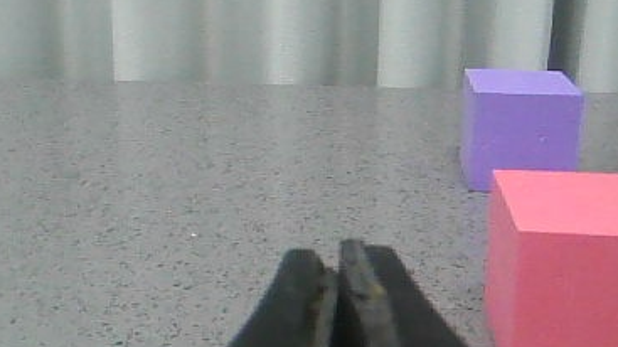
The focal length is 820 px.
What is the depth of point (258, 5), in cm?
72.2
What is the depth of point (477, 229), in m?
0.428
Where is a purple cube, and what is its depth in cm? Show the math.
Position in the image: (522, 113)
Opposite edges: (463, 129), (580, 129)
Size in pixels = 580 - 463 = 117 px
Actual size: about 6.5 cm
Depth = focal length * actual size / size in pixels = 820 * 6.5 / 117 = 45.6 cm
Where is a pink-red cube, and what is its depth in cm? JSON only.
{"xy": [590, 251], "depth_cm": 27.9}
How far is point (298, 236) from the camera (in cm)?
41.5
